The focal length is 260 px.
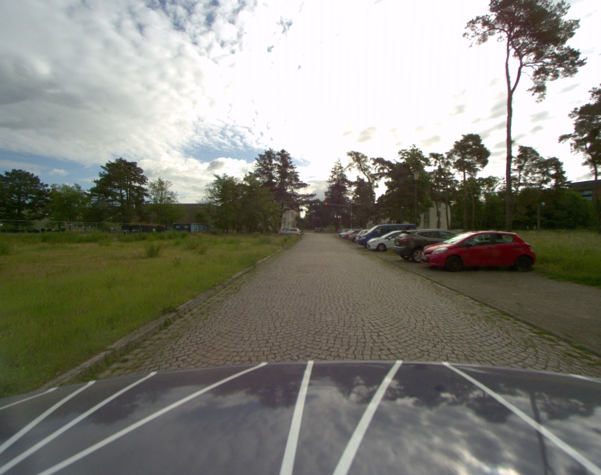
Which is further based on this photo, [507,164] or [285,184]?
[285,184]

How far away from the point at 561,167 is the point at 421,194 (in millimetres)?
33905

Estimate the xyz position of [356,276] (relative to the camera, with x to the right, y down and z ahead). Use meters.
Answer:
(1.96, 1.34, 9.06)

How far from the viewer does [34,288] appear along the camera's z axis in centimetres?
686

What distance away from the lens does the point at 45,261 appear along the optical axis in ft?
41.1

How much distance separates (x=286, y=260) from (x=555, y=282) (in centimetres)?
1042

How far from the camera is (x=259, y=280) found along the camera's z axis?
867cm

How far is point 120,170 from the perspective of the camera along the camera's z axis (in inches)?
2673

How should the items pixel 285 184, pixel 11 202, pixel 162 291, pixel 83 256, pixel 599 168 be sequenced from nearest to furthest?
pixel 162 291 < pixel 83 256 < pixel 599 168 < pixel 285 184 < pixel 11 202

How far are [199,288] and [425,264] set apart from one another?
8202mm

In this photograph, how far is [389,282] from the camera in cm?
800

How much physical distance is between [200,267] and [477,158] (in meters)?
47.2

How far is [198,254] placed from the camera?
1535 centimetres

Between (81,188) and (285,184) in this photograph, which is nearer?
(285,184)

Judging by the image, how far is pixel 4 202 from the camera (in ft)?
219

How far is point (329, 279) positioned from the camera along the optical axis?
27.7 feet

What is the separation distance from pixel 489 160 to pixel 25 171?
365 ft

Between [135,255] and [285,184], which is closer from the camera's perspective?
[135,255]

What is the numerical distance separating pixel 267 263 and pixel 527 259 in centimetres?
1043

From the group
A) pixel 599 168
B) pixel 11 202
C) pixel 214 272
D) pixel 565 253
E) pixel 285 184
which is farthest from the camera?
pixel 11 202

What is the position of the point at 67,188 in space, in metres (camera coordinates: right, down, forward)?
(-60.30, -12.80, 70.57)

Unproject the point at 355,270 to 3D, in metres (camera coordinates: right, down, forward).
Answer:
(2.18, 1.29, 10.17)

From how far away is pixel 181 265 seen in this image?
34.9 ft
